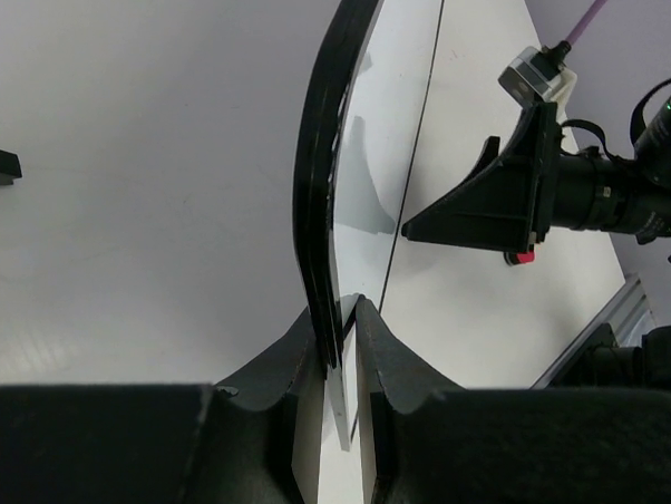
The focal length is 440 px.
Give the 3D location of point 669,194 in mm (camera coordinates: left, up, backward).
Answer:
(-239, 41, -305)

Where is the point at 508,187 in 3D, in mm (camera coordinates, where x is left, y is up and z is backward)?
(-118, 44, -294)

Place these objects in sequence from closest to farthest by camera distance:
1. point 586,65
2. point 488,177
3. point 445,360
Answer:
point 488,177
point 445,360
point 586,65

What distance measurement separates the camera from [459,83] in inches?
21.89

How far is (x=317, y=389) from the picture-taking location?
10.3 cm

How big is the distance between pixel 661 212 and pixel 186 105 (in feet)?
1.15

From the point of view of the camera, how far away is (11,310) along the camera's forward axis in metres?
0.23

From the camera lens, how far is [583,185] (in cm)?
31.1

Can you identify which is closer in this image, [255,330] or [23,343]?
[23,343]

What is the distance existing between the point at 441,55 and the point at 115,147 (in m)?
0.42

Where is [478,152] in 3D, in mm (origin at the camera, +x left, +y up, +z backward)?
(-179, 124, -542)

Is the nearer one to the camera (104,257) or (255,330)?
(104,257)

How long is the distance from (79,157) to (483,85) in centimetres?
51.2

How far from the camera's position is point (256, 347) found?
0.31 meters

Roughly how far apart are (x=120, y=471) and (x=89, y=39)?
0.33 meters

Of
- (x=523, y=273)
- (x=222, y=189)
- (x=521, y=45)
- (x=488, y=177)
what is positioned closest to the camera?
(x=488, y=177)

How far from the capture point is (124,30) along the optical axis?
0.992 ft

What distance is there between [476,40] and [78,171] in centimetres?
55.5

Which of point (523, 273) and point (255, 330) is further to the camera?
point (523, 273)

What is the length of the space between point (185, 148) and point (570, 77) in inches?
11.38

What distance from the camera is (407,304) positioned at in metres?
0.40

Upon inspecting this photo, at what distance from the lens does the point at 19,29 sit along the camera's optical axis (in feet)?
0.86

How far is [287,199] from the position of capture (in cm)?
34.8
